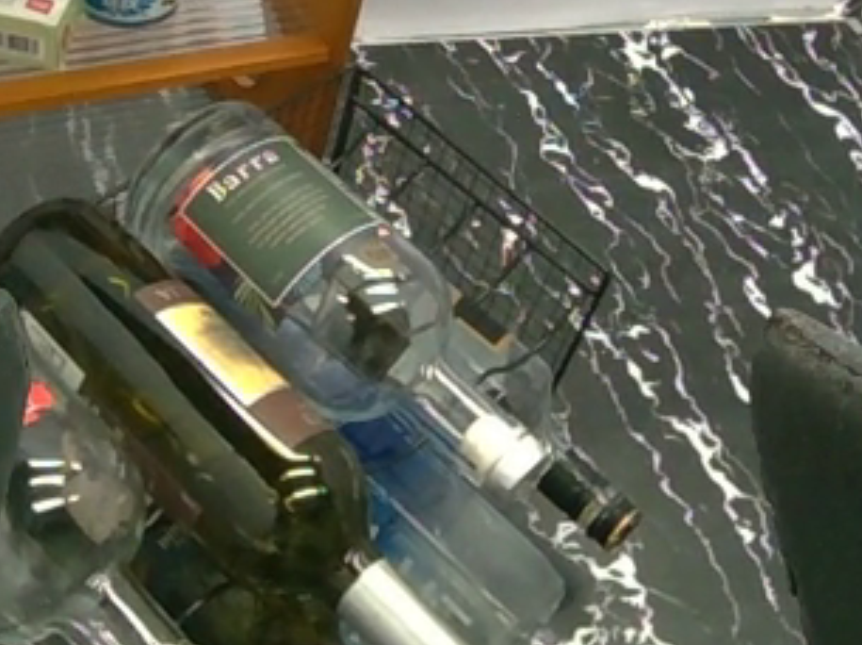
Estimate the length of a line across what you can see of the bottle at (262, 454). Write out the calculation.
True size ~ 6.8 cm
Edge pixels: (190, 527), (310, 407)
Apparent size = sqrt((310 - 190)**2 + (527 - 407)**2) = 170 px
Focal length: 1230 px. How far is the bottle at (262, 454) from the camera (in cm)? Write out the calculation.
Depth = focal length * true size / apparent size = 1230 * 6.8 / 170 = 49.2 cm
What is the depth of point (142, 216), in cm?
59.3
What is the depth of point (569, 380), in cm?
78.3
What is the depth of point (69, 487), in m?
0.461
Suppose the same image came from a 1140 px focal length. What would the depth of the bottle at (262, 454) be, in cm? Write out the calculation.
Depth = focal length * true size / apparent size = 1140 * 6.8 / 170 = 45.6 cm
